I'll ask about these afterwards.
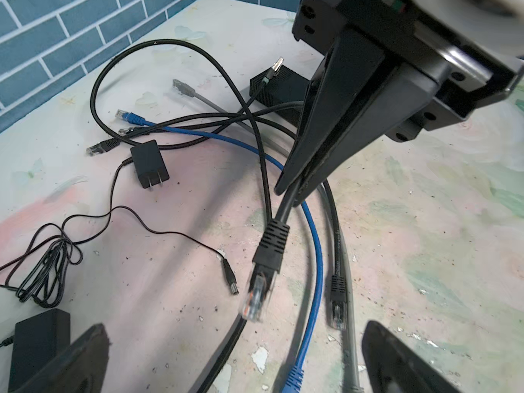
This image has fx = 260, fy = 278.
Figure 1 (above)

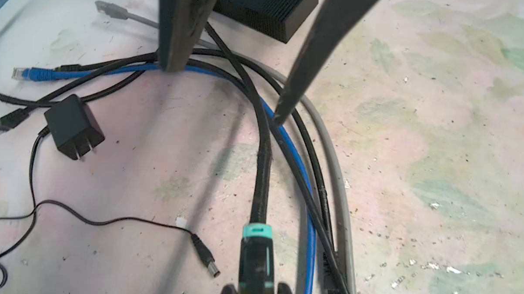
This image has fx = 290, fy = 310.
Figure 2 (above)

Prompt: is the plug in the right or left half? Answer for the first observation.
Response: Left

